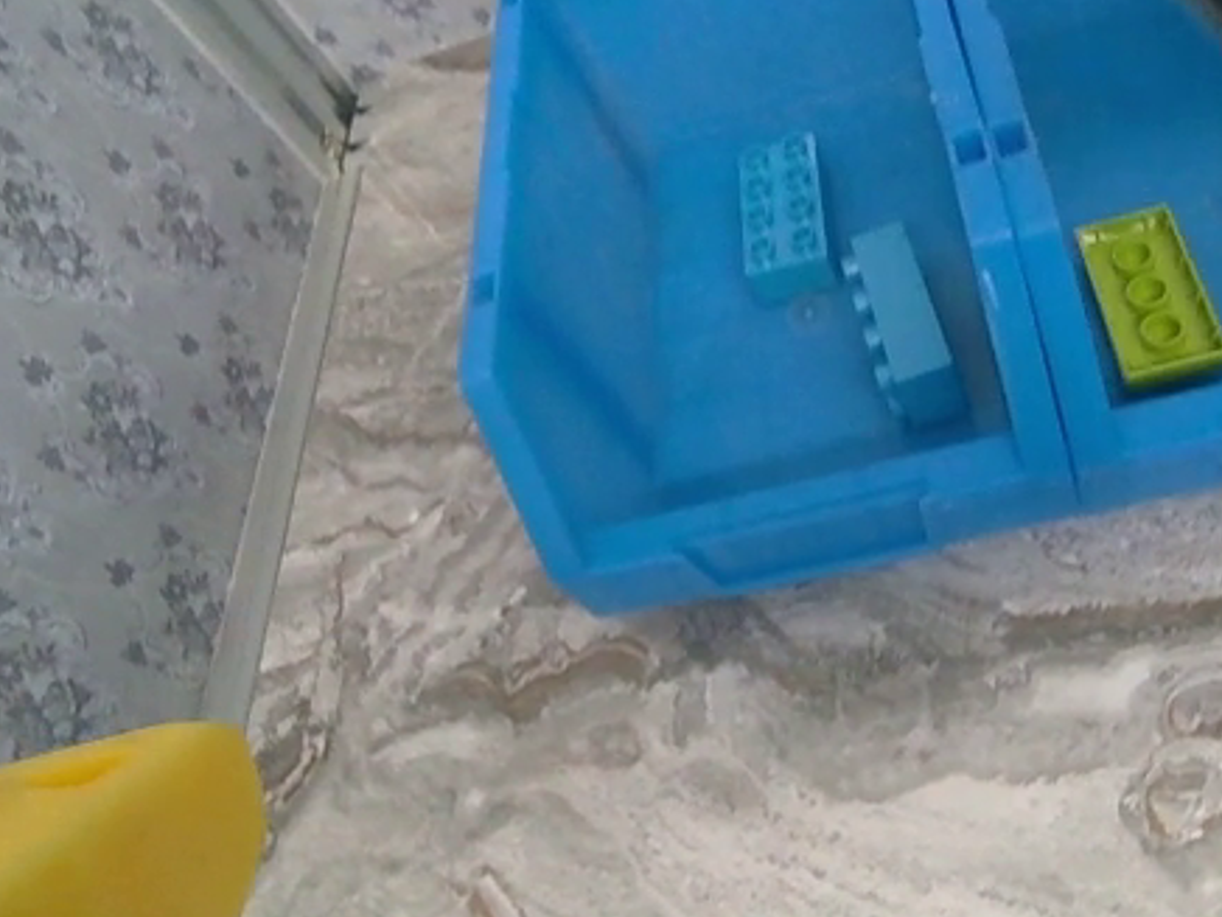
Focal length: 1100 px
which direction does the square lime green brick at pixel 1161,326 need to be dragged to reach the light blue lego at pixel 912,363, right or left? left
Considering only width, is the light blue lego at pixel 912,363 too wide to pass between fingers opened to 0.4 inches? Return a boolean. True
